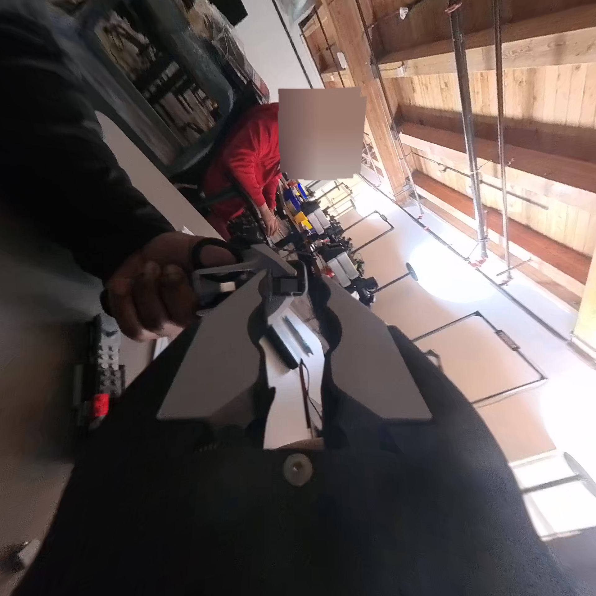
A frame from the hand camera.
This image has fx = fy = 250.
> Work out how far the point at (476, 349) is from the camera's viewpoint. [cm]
347.4 cm
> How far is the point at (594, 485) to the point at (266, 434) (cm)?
352.5 cm
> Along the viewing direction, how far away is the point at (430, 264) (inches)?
187.1 in
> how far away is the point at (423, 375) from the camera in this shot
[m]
0.076 m
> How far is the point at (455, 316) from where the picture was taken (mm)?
3968 mm
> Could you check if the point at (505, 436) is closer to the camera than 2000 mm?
No
